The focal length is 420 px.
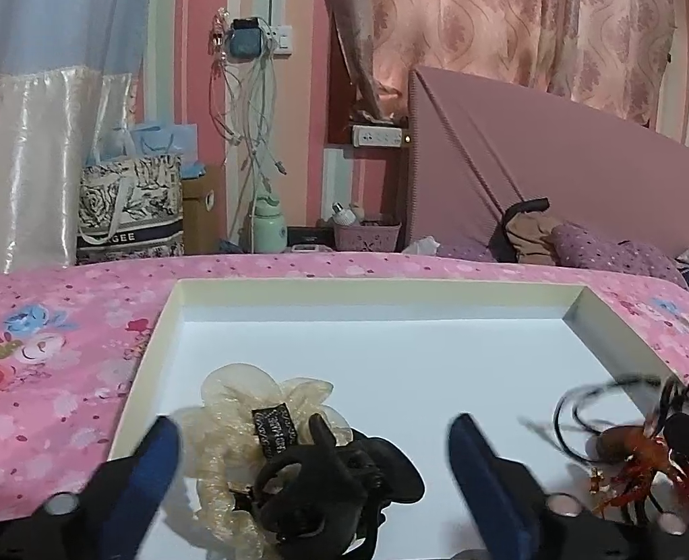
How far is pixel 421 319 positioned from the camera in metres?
0.304

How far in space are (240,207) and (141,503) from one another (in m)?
1.200

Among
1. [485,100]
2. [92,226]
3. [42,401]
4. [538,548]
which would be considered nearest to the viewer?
[538,548]

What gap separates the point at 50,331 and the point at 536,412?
33.4 cm

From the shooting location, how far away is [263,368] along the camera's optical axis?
9.60 inches

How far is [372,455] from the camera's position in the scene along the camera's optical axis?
0.132m

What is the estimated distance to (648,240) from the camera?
4.506ft

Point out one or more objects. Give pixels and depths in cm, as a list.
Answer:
- white tray (379, 296): 29.4 cm

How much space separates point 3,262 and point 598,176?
1.672m

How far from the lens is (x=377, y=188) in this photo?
1.267 metres

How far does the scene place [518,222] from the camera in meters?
1.187

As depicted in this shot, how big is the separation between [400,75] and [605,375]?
3.624 feet

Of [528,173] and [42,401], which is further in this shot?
[528,173]

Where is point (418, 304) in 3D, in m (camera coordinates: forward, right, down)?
(0.301, 0.054, 0.017)

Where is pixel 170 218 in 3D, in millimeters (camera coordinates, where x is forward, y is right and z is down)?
(799, -355, -131)

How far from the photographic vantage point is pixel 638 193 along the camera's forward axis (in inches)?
51.75

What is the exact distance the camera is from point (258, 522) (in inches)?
4.52

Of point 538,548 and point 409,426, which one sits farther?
point 409,426
